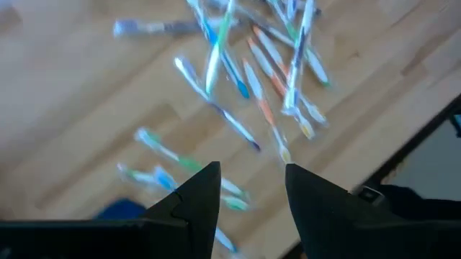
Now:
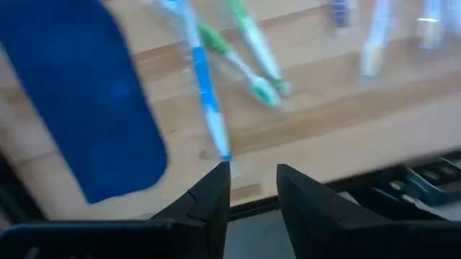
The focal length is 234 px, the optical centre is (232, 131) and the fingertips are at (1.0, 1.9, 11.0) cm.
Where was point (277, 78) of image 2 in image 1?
[239, 194]
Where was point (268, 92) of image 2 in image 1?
[239, 205]
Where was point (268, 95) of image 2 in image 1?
[239, 206]
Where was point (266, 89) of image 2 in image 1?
[237, 204]
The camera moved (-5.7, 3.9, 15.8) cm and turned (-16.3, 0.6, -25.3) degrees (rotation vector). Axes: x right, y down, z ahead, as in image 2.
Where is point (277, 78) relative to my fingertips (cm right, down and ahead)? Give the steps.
In image 1: (239, 194)
Lens distortion: small
Without the rotation = (239, 194) rotated by (16.3, -0.6, 25.3) degrees = (224, 125)
Disparity in x = 224 − 277 = -53 px
Pixels from centre = 224 − 232 = -8 px
Depth = (focal length × move right − pixels from centre × move ahead) ÷ disparity = (234 × (-5.7) − (-8) × 15.8) ÷ (-53) = (-1333.8 − (-126.4)) ÷ (-53) = -1207.4 ÷ (-53) = 22.8 cm
Right of the camera = (x − centre x) × depth ÷ focal length = (277 − 232) × 22.8 ÷ 234 = 4.4 cm
Down from the camera = (y − centre y) × depth ÷ focal length = (78 − 131) × 22.8 ÷ 234 = -5.2 cm
Offset = (right, down, depth) − fingertips = (4.4, -5.2, 22.8) − (1.0, 1.9, 11.0) = (3.4, -7.1, 11.8) cm
Between the fingers? no
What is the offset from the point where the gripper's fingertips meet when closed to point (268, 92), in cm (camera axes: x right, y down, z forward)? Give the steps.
In image 1: (239, 205)
Lens distortion: small
Without the rotation = (239, 205) rotated by (16.3, -0.6, 25.3) degrees = (220, 134)
Disparity in x = 220 − 268 = -48 px
Pixels from centre = 220 − 232 = -12 px
Depth = (focal length × move right − pixels from centre × move ahead) ÷ disparity = (234 × (-5.7) − (-12) × 15.8) ÷ (-48) = (-1333.8 − (-189.6)) ÷ (-48) = -1144.2 ÷ (-48) = 23.8 cm
Right of the camera = (x − centre x) × depth ÷ focal length = (268 − 232) × 23.8 ÷ 234 = 3.7 cm
Down from the camera = (y − centre y) × depth ÷ focal length = (92 − 131) × 23.8 ÷ 234 = -4.0 cm
Offset = (right, down, depth) − fingertips = (3.7, -4.0, 23.8) − (1.0, 1.9, 11.0) = (2.7, -5.9, 12.8) cm
Between the fingers? no
